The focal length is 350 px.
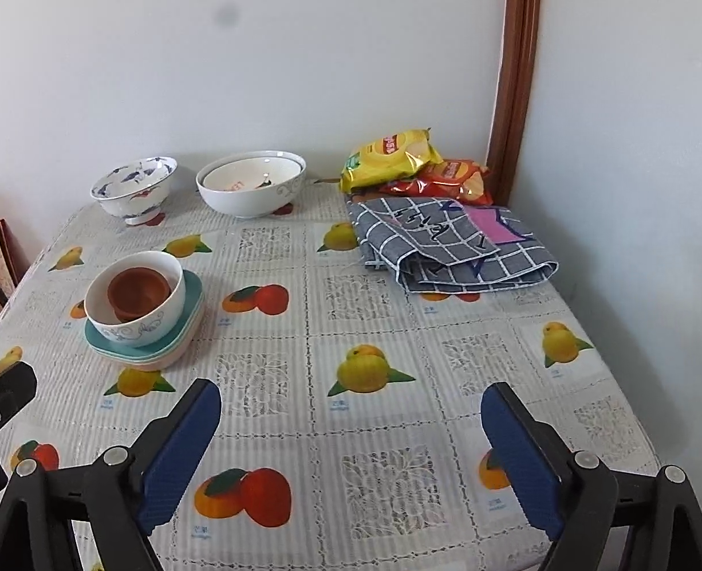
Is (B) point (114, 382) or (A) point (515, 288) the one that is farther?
(A) point (515, 288)

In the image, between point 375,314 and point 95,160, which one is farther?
point 95,160

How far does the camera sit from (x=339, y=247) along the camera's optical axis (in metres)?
0.513

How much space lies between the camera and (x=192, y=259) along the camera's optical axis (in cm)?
47.9

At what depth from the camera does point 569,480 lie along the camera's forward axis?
0.063 meters

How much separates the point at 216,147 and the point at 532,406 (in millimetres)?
693

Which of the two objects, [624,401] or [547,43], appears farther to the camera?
[547,43]

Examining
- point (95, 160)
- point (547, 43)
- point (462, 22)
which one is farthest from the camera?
point (95, 160)

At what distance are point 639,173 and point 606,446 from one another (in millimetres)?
381

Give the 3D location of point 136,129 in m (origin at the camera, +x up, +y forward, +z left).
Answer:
(0.320, 0.577, 0.440)

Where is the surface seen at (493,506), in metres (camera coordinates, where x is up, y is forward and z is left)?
(-0.185, 0.238, -0.120)

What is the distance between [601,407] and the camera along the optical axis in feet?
0.982

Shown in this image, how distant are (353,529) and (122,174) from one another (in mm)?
717

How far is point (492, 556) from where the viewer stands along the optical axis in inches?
7.97

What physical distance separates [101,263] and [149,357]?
28.6 centimetres

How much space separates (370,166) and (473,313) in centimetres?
31.5

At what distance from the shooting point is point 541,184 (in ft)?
2.032

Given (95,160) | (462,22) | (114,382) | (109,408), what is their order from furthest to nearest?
(95,160), (462,22), (114,382), (109,408)

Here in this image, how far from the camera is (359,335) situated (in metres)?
0.387

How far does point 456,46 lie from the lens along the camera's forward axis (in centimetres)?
57.6

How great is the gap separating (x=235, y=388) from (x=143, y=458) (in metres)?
0.271

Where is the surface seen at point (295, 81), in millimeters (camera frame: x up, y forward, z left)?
(391, 590, 106)

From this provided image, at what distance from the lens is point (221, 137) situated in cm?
63.2
